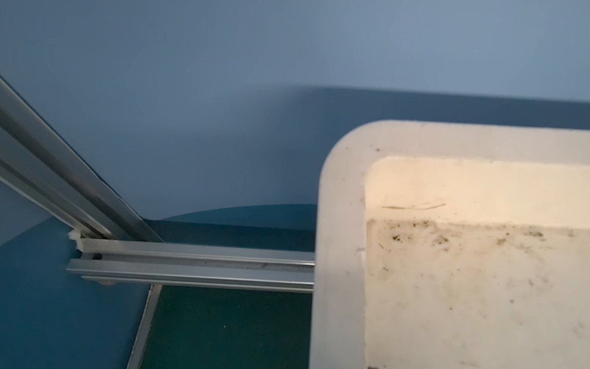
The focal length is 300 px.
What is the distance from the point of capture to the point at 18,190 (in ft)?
0.754

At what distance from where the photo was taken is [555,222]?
11.2 cm

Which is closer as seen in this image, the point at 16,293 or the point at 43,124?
the point at 43,124

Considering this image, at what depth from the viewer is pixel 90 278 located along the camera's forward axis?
0.947ft

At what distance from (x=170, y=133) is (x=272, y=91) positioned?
3.13 inches

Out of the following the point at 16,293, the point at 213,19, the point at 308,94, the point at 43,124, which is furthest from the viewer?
the point at 16,293

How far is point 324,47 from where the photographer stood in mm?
139

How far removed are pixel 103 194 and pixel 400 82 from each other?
0.803 ft

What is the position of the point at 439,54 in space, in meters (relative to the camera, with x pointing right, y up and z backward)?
(0.066, 0.055, -0.132)

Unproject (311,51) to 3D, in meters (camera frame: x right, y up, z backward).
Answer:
(0.009, 0.057, -0.141)

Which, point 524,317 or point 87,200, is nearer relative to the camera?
point 524,317

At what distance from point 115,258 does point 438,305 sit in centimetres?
28.8

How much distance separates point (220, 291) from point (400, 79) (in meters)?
0.289

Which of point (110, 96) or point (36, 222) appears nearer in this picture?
point (110, 96)

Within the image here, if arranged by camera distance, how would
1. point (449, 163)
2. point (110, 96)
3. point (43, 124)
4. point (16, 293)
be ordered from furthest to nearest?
point (16, 293)
point (43, 124)
point (110, 96)
point (449, 163)

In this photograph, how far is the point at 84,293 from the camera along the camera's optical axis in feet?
0.960

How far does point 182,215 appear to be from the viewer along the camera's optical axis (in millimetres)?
303

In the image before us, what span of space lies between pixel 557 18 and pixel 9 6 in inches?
8.96

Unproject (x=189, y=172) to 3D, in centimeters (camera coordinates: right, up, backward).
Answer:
(-7.9, 0.7, -24.3)

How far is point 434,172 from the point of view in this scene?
0.099 meters

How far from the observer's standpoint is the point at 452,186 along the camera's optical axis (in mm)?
103

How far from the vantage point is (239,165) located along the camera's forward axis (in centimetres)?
22.5

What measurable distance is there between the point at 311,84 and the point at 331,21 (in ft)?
0.107
